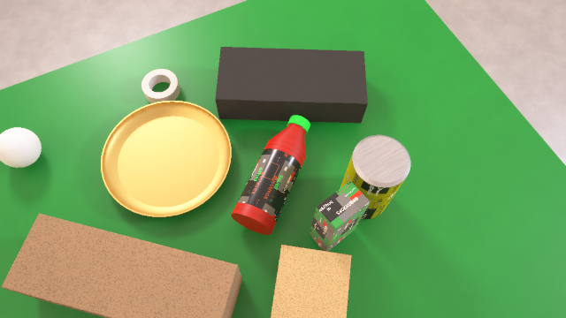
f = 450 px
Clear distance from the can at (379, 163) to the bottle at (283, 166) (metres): 0.06
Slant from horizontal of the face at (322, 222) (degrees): 90
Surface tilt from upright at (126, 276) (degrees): 90
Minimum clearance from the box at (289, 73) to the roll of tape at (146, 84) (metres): 0.06
